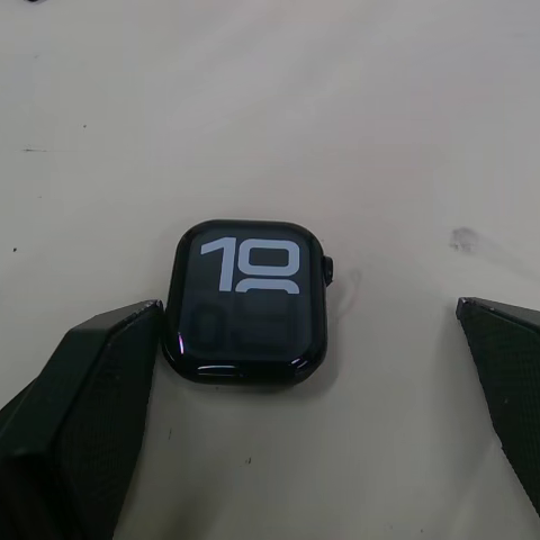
- the watch grasp width: 3.2 cm
- depth at the watch: 8.8 cm
